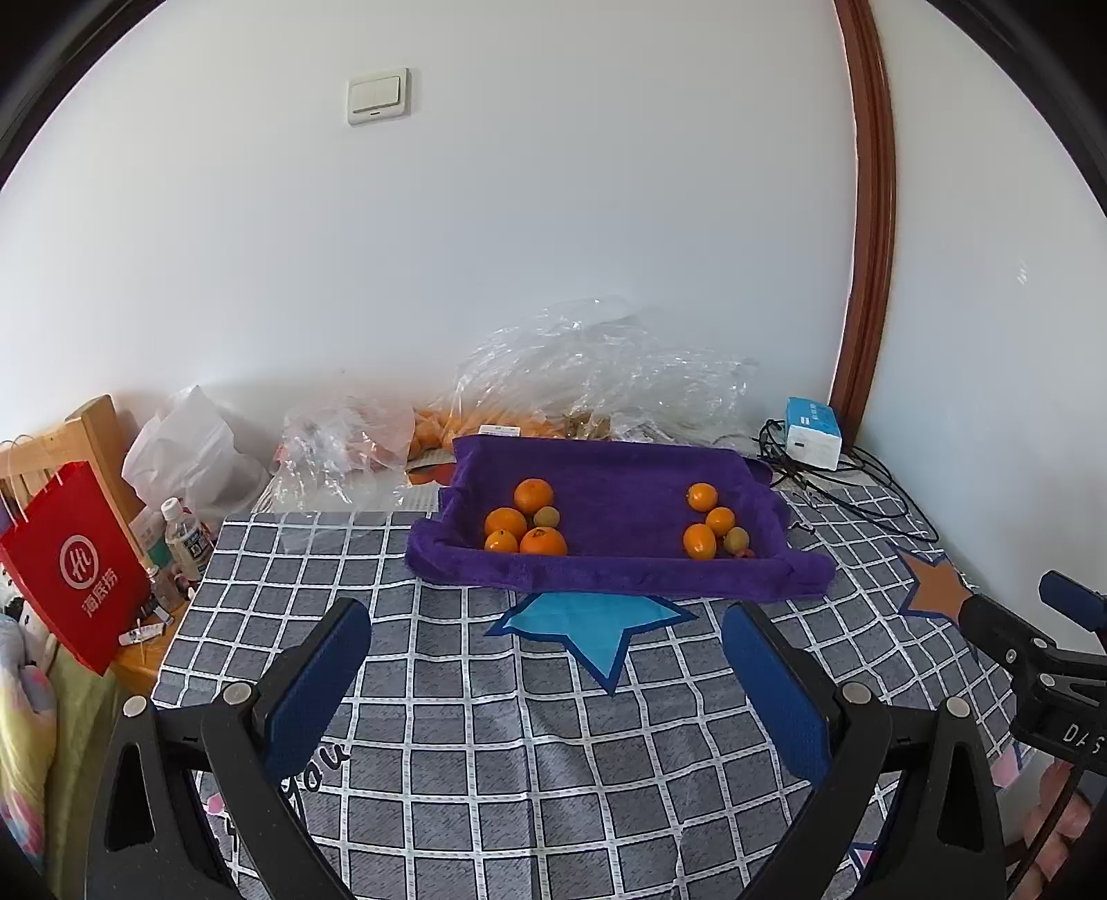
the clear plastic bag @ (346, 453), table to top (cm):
8
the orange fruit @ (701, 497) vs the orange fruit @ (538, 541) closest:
orange fruit @ (538, 541)
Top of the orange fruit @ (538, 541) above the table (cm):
4
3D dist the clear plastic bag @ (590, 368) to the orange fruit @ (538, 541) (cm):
31
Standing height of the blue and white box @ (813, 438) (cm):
6
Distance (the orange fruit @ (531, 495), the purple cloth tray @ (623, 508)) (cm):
10
